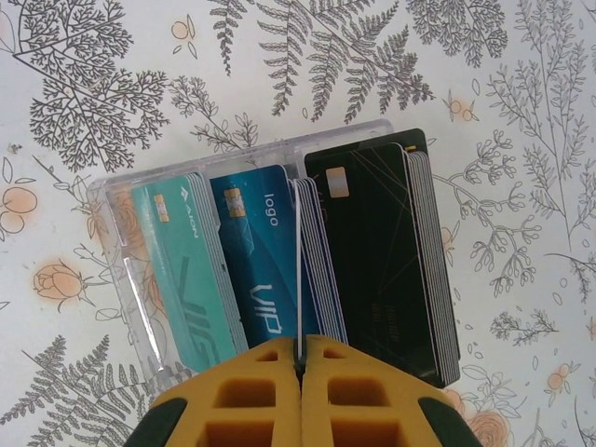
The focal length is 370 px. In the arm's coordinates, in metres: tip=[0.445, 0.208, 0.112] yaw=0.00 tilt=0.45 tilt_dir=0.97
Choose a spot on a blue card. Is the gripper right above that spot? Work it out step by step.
Blue card: pixel (253, 199)
Going straight down, the gripper lands at: (269, 304)
Offset right in the image ~ -0.005 m
Offset up in the image ~ 0.039 m
Image right, in the arm's axes = (cos(yaw), sin(yaw)) = (cos(0.00), sin(0.00)) = (1.000, 0.000)
Image up, in the arm's axes = (-sin(yaw), cos(yaw)) = (0.000, 1.000)
Move = offset right * image right + offset up * image up = -0.005 * (1.000, 0.000) + 0.039 * (0.000, 1.000) = (-0.005, 0.039) m
New position = tip + move = (0.445, 0.208) + (-0.005, 0.039) = (0.440, 0.247) m
Distance to move = sqrt((-0.005)**2 + 0.039**2) = 0.039 m
Lined up (within 0.02 m)? 0.039 >= 0.02, so no
